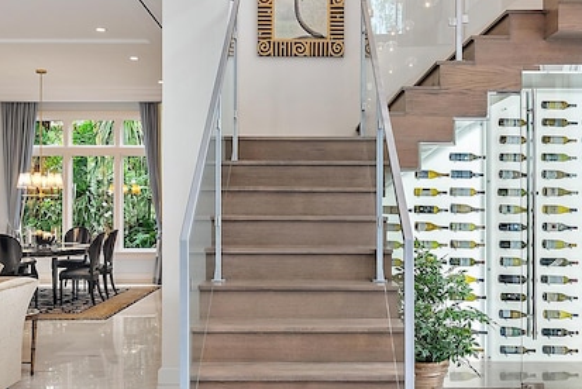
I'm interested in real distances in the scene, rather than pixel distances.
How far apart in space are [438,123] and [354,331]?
1836mm

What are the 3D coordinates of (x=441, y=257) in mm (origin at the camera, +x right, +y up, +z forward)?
(1136, -472, 5621)

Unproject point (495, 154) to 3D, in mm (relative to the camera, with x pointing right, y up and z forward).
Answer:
(1518, 298, 5552)

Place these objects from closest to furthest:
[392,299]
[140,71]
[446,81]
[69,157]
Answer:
[392,299] < [446,81] < [140,71] < [69,157]

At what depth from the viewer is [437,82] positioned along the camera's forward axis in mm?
5174

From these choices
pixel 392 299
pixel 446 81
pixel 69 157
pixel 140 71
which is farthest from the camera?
pixel 69 157

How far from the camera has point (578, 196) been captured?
5.58 meters

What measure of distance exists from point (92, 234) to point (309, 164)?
800 cm

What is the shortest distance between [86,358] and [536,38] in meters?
4.42

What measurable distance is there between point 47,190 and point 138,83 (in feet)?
8.42

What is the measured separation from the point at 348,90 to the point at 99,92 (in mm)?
6412

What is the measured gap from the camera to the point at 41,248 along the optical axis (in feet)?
31.3

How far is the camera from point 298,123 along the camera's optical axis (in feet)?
21.9

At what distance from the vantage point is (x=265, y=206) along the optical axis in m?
4.97

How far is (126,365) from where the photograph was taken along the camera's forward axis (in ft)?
20.0

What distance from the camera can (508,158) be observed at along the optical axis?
5.53 meters

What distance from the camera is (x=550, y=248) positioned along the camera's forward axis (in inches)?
219

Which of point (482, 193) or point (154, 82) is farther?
point (154, 82)

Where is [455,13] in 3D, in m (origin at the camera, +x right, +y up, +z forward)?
(1.15, 1.27, 5.26)

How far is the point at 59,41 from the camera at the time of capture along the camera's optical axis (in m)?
8.72

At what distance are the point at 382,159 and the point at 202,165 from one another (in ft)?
3.72

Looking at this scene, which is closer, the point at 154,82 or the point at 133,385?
the point at 133,385

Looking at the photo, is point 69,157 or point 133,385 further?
point 69,157
